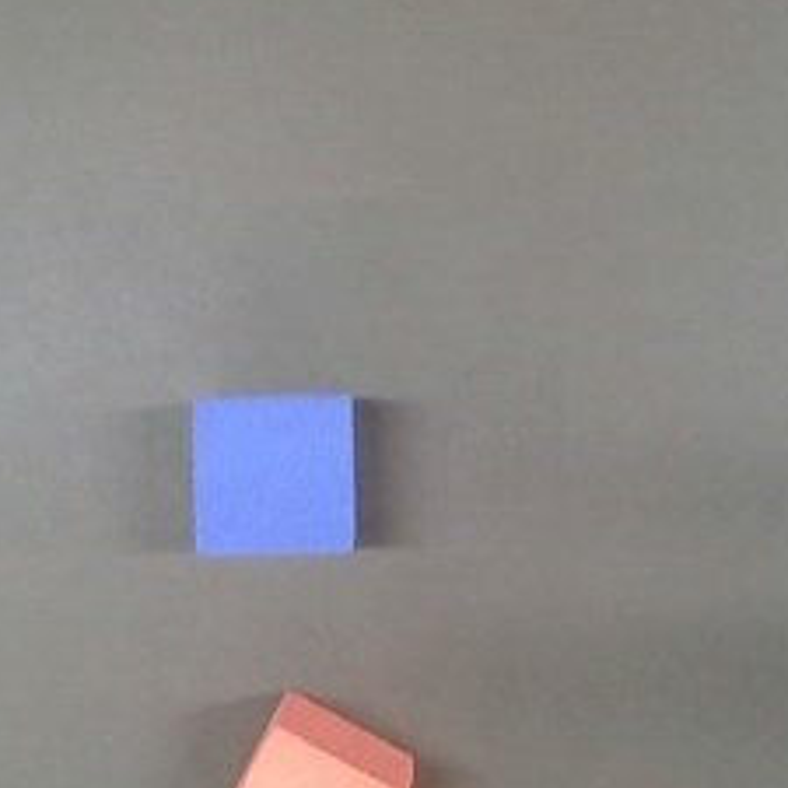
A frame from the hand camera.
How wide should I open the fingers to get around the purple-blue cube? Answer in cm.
roughly 6.2 cm
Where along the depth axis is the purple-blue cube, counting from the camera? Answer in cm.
roughly 52.0 cm
